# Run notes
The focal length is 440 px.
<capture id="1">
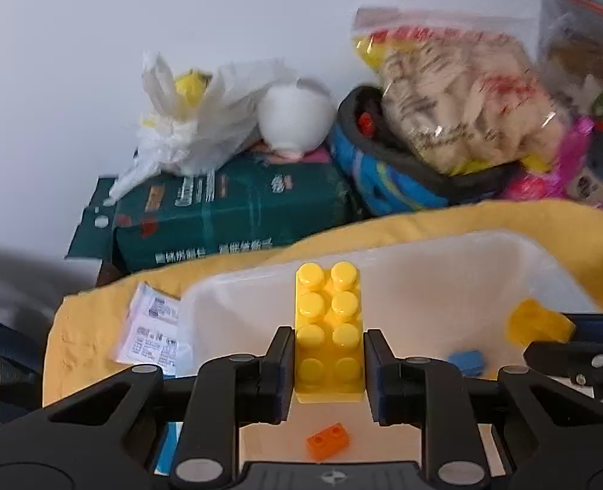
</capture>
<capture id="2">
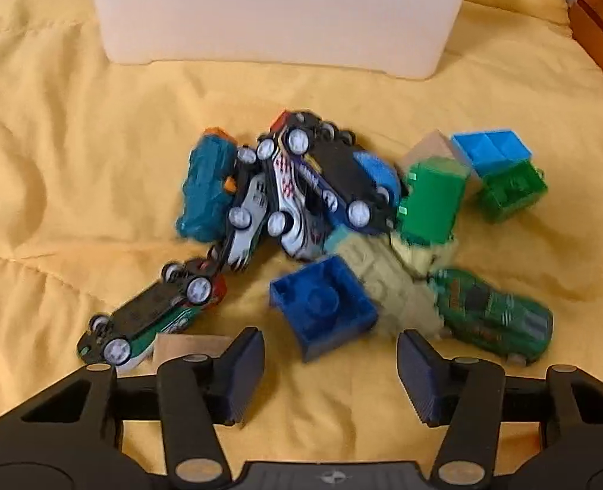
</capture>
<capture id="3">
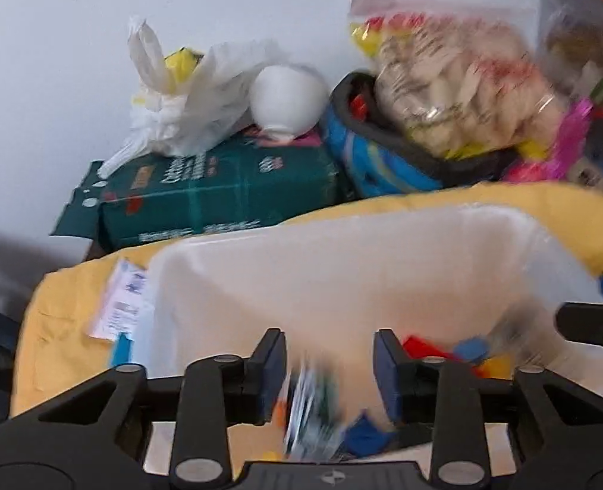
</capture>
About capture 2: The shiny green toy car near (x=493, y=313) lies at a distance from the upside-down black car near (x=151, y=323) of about 13.9 centimetres.
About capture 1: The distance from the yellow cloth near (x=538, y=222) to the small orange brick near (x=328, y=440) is 29.2 centimetres.
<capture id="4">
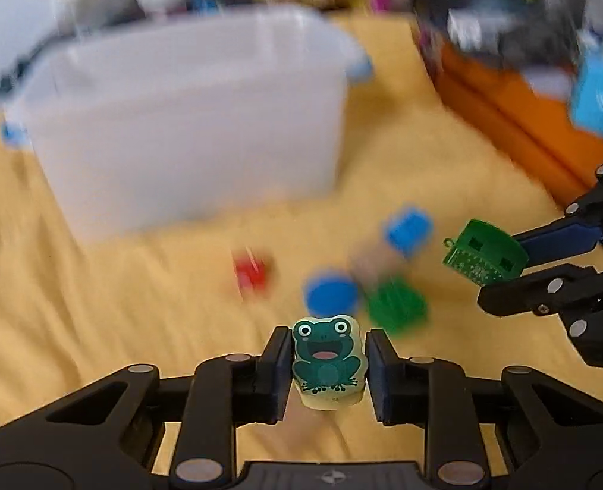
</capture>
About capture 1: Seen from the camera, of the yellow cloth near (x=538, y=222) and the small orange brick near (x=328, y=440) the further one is the yellow cloth.
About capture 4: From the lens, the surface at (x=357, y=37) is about 49.3 centimetres away.
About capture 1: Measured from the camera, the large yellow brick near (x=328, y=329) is 15.0 centimetres away.
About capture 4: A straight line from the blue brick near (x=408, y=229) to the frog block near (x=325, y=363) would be 22.1 centimetres long.
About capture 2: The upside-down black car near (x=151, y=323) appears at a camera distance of 16.1 centimetres.
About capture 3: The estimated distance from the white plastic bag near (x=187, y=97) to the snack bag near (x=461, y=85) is 29.4 centimetres.
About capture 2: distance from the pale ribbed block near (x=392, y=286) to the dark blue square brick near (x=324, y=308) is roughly 3.1 centimetres
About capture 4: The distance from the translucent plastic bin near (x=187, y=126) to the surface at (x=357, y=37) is 29.0 centimetres.
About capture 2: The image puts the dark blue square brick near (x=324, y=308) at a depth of 16.8 centimetres.
